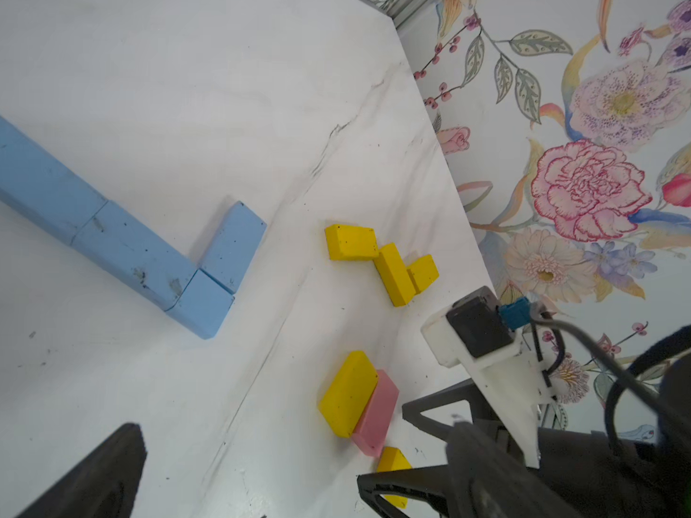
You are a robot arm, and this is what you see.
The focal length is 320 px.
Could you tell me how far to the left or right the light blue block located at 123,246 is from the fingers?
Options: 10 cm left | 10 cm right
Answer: 10 cm left
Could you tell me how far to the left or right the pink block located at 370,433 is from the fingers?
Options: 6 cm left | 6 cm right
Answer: 6 cm right
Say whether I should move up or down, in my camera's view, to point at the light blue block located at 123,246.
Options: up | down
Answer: up
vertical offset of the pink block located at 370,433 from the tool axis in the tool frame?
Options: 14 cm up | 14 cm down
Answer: 14 cm down
